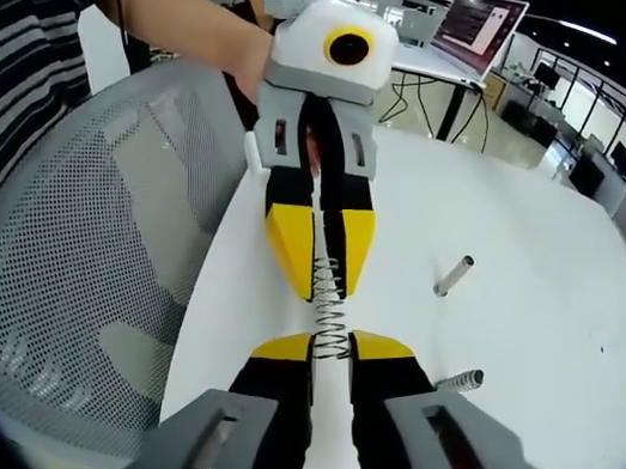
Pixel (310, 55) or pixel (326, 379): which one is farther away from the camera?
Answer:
pixel (326, 379)
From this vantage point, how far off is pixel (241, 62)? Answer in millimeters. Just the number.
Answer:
184
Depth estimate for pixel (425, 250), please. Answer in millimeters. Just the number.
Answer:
271
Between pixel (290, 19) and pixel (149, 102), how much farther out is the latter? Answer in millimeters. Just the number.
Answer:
84
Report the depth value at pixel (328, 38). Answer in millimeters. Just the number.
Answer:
109
